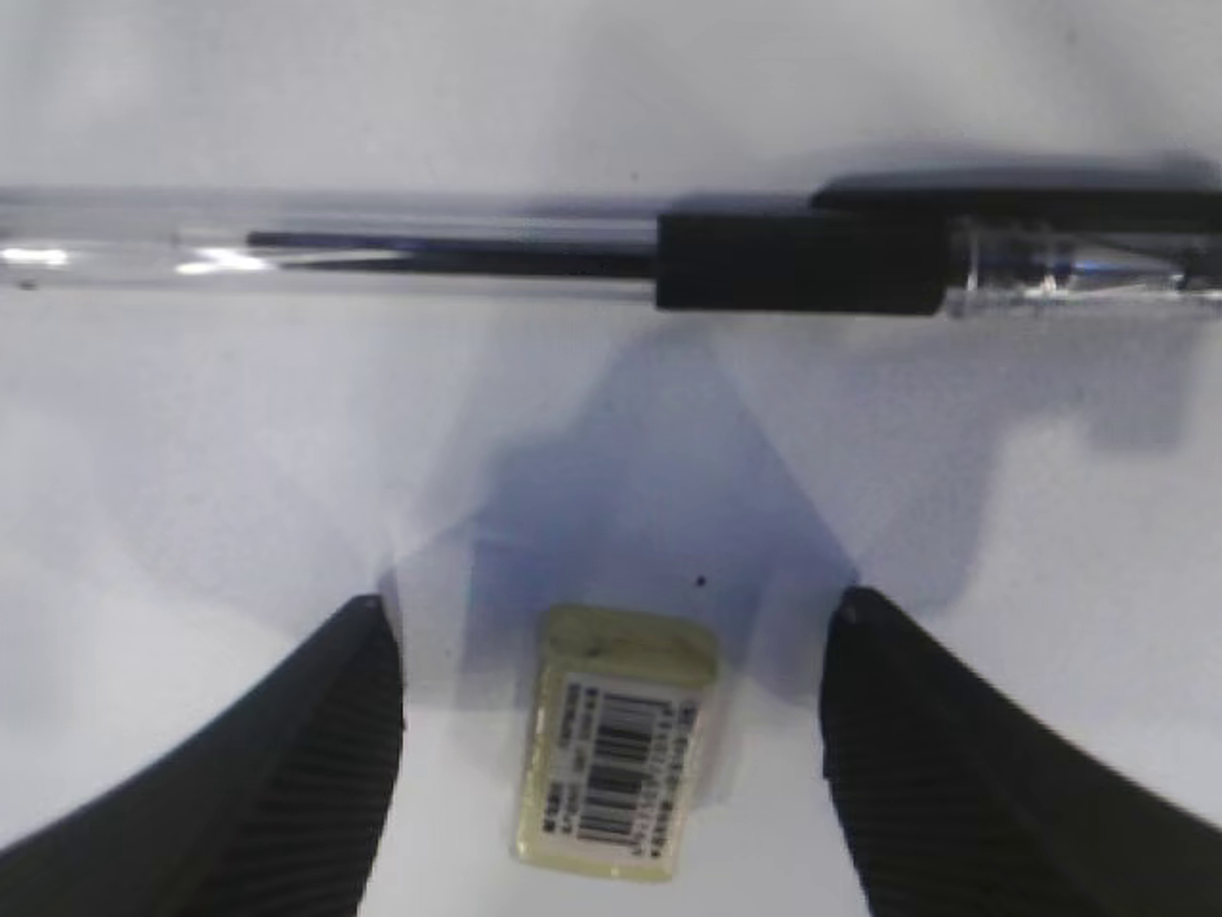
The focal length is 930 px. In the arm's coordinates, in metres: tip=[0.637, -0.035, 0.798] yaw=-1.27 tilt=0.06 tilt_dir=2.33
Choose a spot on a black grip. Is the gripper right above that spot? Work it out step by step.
Black grip: at (802, 262)
Spot straight below the gripper: (606, 618)
Offset right in the image: about 0.020 m
Offset up in the image: about 0.049 m
Image right, in the arm's axes = (cos(yaw), sin(yaw)) = (cos(-1.27), sin(-1.27)) = (0.296, -0.955)
Image up, in the arm's axes = (-sin(yaw), cos(yaw)) = (0.955, 0.296)
Move = offset right * image right + offset up * image up = 0.020 * (0.296, -0.955) + 0.049 * (0.955, 0.296) = (0.053, -0.005) m
Goal = tip + move = (0.637, -0.035) + (0.053, -0.005) = (0.690, -0.040) m
Length of the move = sqrt(0.053^2 + (-0.005)^2) = 0.053 m
Lined up (within 0.02 m)? 0.053 >= 0.02, so no
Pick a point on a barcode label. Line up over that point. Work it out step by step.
Barcode label: at (617, 742)
Spot straight below the gripper: (606, 618)
Offset right in the image: about 0.002 m
Offset up in the image: about -0.009 m
Image right, in the arm's axes = (cos(yaw), sin(yaw)) = (cos(-1.27), sin(-1.27)) = (0.296, -0.955)
Image up, in the arm's axes = (-sin(yaw), cos(yaw)) = (0.955, 0.296)
Move = offset right * image right + offset up * image up = 0.002 * (0.296, -0.955) + (-0.009) * (0.955, 0.296) = (-0.008, -0.005) m
Goal = tip + move = (0.637, -0.035) + (-0.008, -0.005) = (0.629, -0.040) m
Length of the move = sqrt((-0.008)^2 + (-0.005)^2) = 0.009 m
Lined up already (within 0.02 m)? 0.009 < 0.02, so yes
